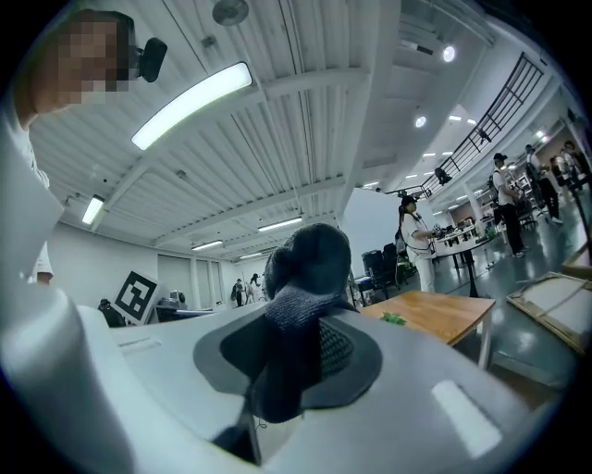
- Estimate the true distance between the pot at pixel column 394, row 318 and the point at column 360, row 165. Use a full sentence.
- As the crow flies, the pot at pixel column 394, row 318 to the point at column 360, row 165 is 2.24 m.
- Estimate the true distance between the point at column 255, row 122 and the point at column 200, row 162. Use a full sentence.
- As the crow flies, the point at column 255, row 122 to the point at column 200, row 162 is 0.96 m.
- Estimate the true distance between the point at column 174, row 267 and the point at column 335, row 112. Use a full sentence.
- As the crow flies, the point at column 174, row 267 to the point at column 335, row 112 is 6.28 m.
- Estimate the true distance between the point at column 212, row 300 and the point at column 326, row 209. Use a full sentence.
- As the crow flies, the point at column 212, row 300 to the point at column 326, row 209 is 5.84 m.
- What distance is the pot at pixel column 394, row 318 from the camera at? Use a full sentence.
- The depth of the pot at pixel column 394, row 318 is 0.59 m.
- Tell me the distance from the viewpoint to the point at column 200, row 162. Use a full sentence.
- The z-distance from the camera to the point at column 200, row 162 is 1.62 m.
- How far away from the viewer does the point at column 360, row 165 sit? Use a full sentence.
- Along the camera's viewing axis, the point at column 360, row 165 is 2.06 m out.
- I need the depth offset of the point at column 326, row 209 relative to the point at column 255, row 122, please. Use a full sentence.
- The difference in camera distance, the point at column 326, row 209 minus the point at column 255, row 122, is 2.89 m.
